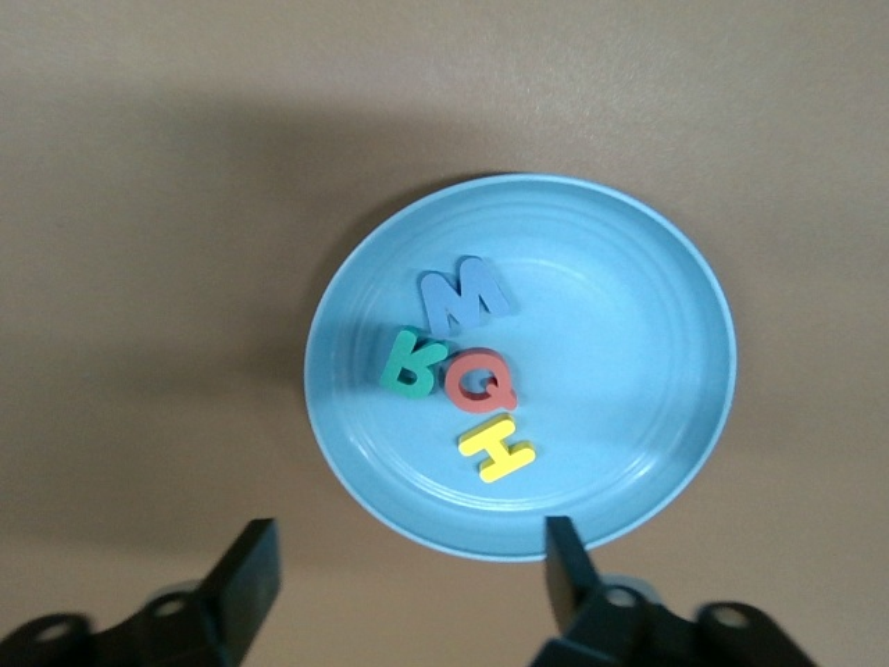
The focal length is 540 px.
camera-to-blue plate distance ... 0.260 metres
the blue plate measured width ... 0.194 metres
